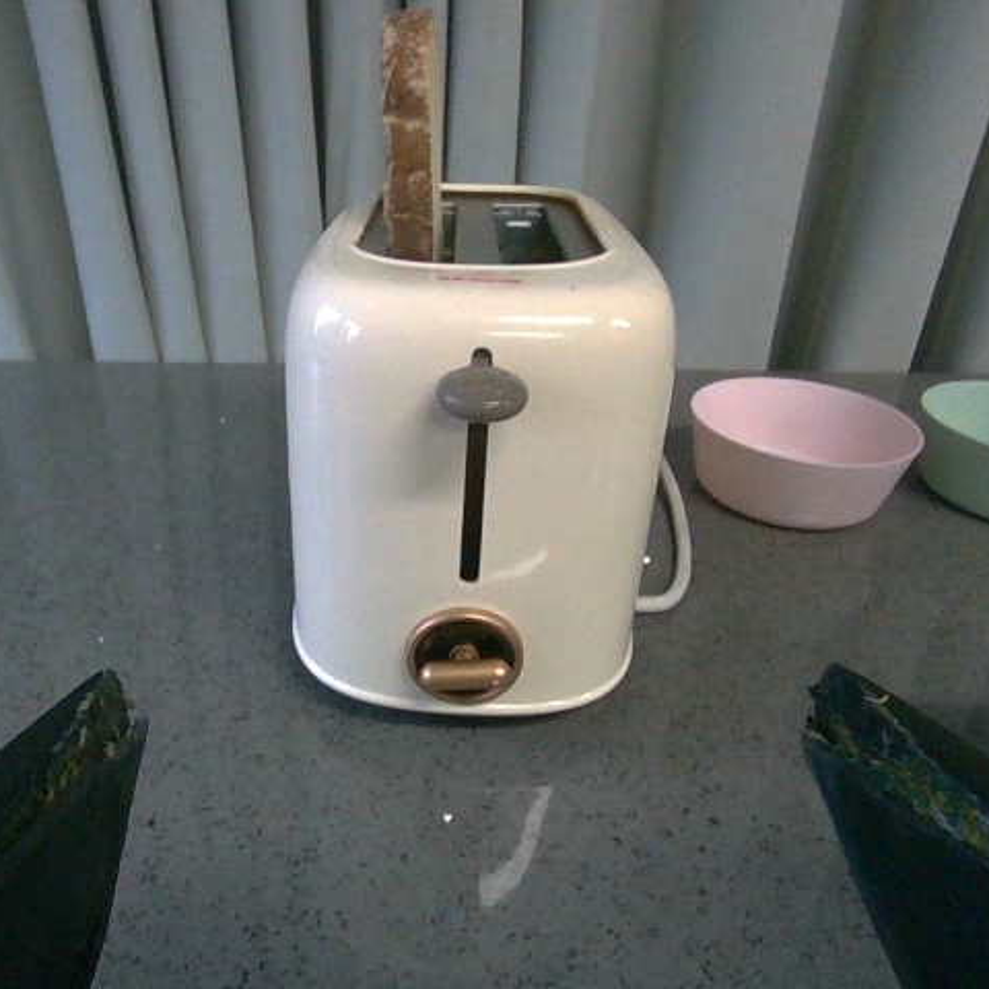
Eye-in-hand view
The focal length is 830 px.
How far in front of the tool tip does the toaster at (483, 476) sit along the gripper's axis, ignoring sideways offset (cm)? Number only.
13.9
The toaster at (483, 476), left of the hand or right of it?
right
